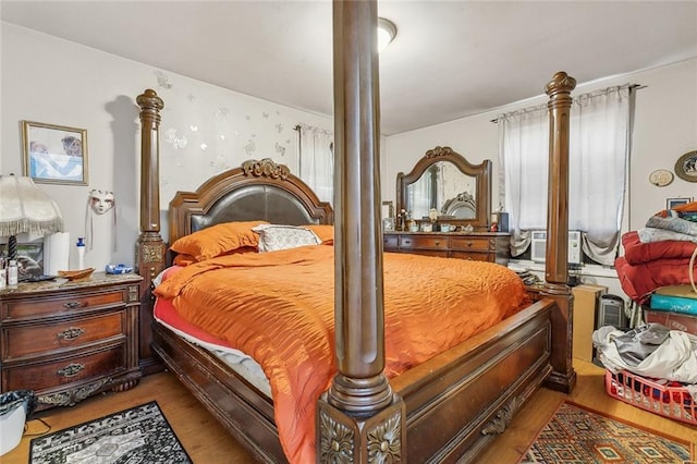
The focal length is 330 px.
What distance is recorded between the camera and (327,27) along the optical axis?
2.18 meters

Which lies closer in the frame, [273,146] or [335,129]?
[335,129]

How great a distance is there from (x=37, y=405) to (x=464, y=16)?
11.1 ft

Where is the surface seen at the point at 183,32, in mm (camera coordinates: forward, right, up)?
(2266, -1121, 1358)

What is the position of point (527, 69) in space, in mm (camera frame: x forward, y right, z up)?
(2803, 1506, 1369)

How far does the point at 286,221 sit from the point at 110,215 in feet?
4.84

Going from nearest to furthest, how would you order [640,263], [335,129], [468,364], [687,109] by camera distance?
[335,129] → [468,364] → [640,263] → [687,109]

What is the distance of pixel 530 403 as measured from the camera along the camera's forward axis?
1980 mm

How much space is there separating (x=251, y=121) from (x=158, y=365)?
7.65 ft

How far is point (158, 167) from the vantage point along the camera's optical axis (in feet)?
8.37

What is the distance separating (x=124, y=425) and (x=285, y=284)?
1223 millimetres

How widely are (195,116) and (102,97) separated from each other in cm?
68

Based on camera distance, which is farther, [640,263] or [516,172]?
[516,172]

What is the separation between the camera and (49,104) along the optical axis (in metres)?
2.30

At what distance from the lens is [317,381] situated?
3.40 ft

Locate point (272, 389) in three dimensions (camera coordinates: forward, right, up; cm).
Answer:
(106, -24, -50)

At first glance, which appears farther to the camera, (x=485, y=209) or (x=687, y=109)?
(x=485, y=209)

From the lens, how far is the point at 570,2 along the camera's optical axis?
1.96 meters

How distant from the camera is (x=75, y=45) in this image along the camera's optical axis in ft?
7.87

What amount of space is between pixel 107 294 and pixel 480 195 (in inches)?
145

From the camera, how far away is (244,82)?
3043mm

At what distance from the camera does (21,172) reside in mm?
2205

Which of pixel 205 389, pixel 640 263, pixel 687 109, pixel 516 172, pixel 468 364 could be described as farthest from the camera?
pixel 516 172
